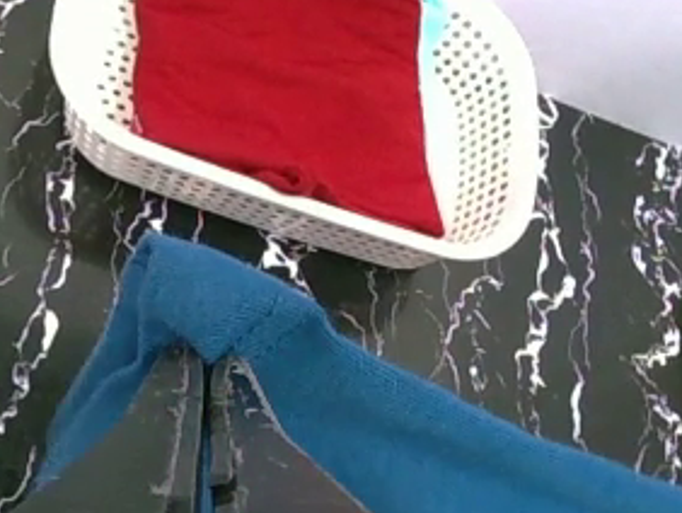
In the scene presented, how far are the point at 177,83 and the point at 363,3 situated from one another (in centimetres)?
16.1

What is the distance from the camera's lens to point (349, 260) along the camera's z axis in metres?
0.711

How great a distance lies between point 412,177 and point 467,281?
0.103 metres

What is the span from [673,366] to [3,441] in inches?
21.61

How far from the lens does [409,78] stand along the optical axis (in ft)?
2.398

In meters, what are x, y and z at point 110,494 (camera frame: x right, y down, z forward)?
(-0.022, 0.022, 0.086)

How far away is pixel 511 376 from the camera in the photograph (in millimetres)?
737

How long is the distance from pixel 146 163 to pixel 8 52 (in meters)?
0.152

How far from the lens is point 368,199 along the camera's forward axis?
0.672m

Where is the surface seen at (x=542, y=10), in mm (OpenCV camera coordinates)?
(160, -198, 784)

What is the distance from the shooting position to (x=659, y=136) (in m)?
0.923

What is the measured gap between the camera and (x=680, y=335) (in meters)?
0.836

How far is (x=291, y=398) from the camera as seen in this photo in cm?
15.8

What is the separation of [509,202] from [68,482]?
24.87 inches

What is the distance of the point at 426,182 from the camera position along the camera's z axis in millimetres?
712

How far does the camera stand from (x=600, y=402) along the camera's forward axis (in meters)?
0.767

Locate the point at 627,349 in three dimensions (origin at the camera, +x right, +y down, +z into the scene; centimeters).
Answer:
(23.1, 7.6, 80.3)

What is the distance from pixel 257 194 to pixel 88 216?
0.405ft
